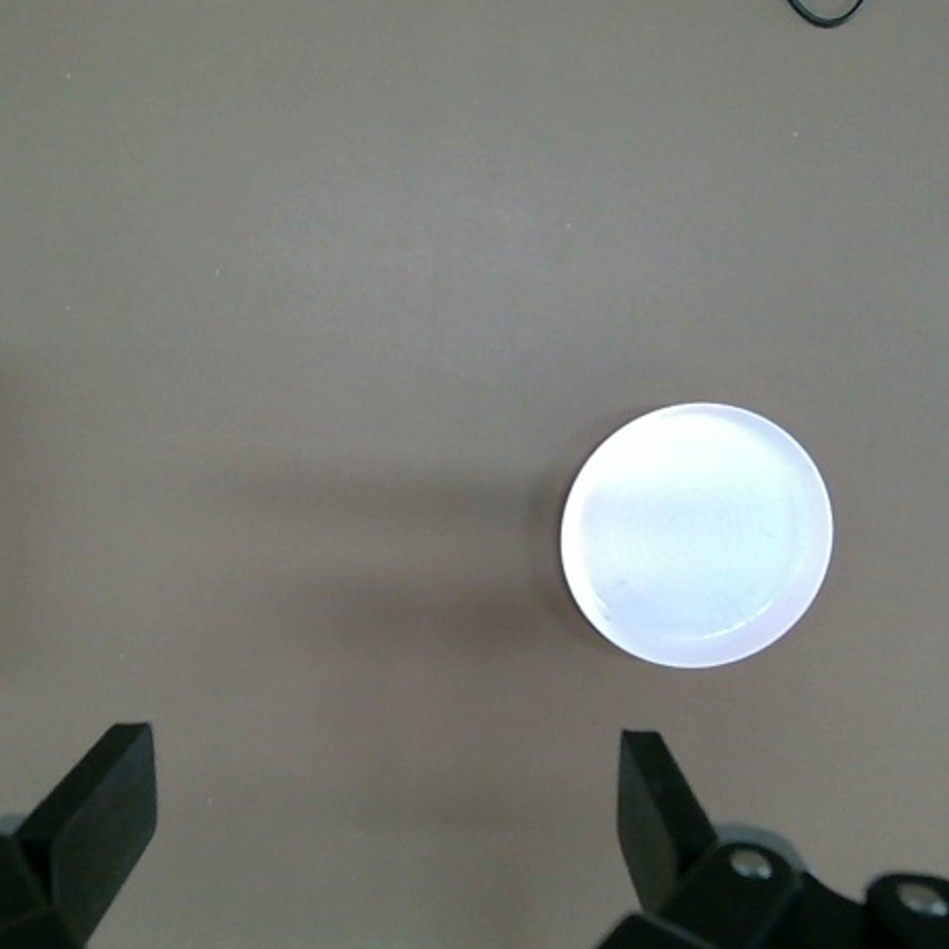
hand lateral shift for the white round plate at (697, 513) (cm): 19.0 right
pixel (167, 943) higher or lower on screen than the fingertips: lower
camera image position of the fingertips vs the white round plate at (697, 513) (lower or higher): lower
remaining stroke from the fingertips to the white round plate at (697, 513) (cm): 38.6
